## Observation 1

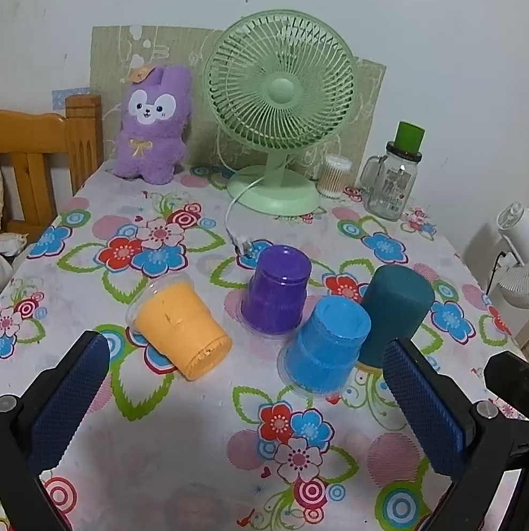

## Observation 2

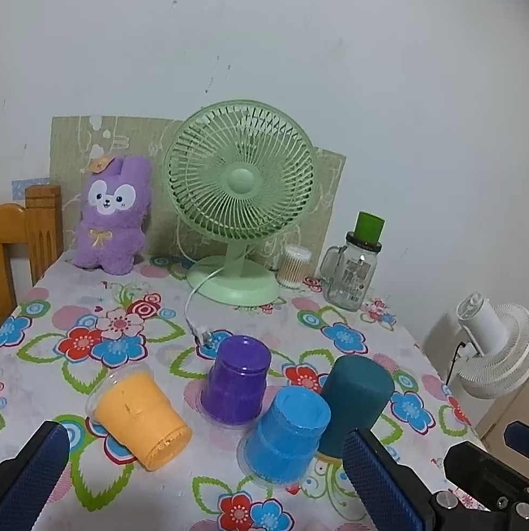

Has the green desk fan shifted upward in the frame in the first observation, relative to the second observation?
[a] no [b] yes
b
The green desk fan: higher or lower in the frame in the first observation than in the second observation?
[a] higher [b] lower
a
